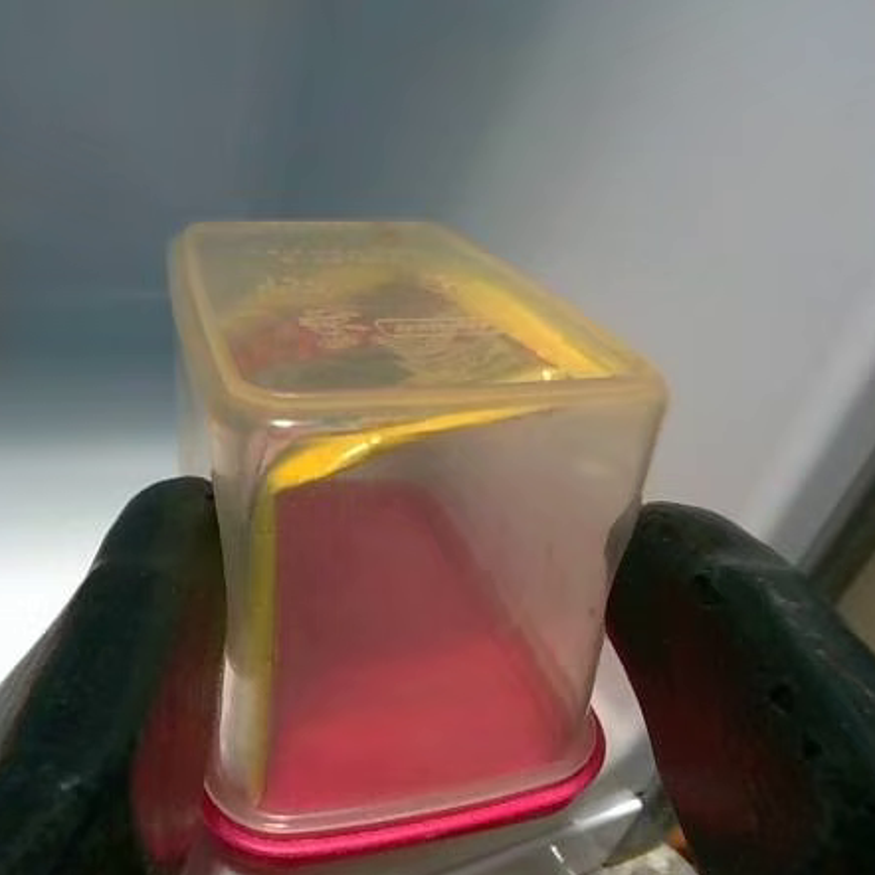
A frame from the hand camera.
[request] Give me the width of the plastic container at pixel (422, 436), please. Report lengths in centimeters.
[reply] That'd be about 4.5 cm.
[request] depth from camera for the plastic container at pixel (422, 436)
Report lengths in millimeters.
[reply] 83 mm from the camera.
